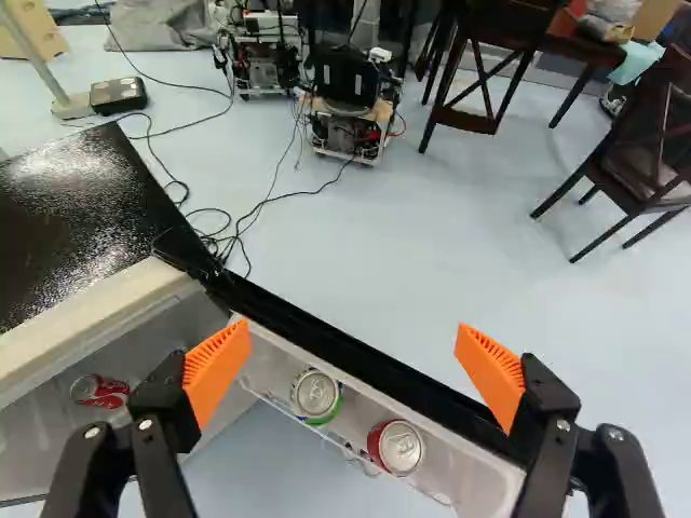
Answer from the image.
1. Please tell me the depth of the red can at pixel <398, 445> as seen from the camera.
0.298 meters.
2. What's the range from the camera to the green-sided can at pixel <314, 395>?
0.301 meters.
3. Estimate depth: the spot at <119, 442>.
0.099 meters.
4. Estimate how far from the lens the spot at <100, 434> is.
0.094 meters.
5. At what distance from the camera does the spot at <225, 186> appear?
1.528 meters.
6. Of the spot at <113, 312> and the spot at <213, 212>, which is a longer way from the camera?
The spot at <213, 212>.
